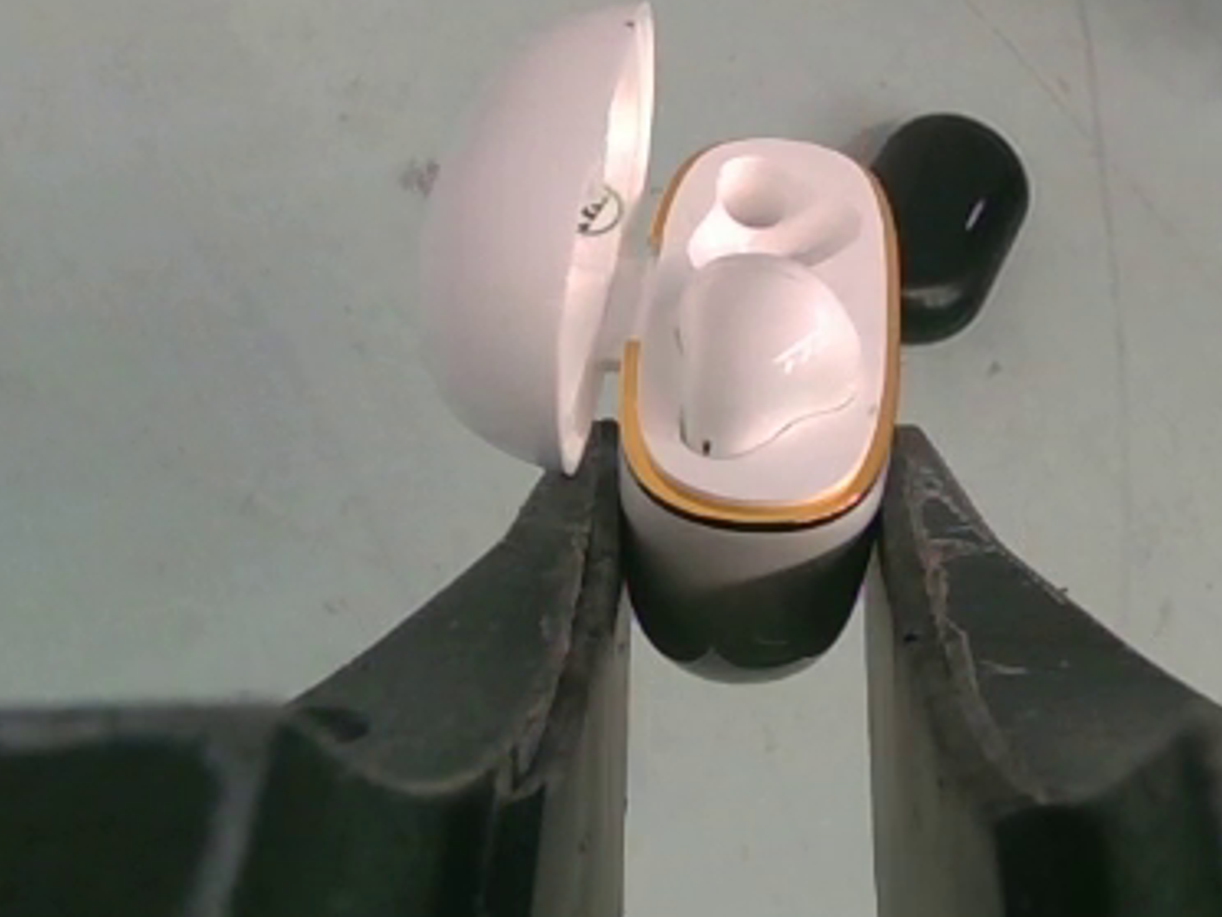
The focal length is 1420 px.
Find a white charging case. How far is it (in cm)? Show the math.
Pixel: (727, 300)
Edge pixels: (484, 99), (868, 518)
Apparent size = √((868 - 484)² + (518 - 99)²) = 568 px
True size ≈ 4.5 cm
Distance = focal length × true size / apparent size = 1420 × 4.5 / 568 = 11.2 cm
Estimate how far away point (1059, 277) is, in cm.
36.2
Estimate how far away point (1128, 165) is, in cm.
39.1
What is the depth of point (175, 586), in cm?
26.1
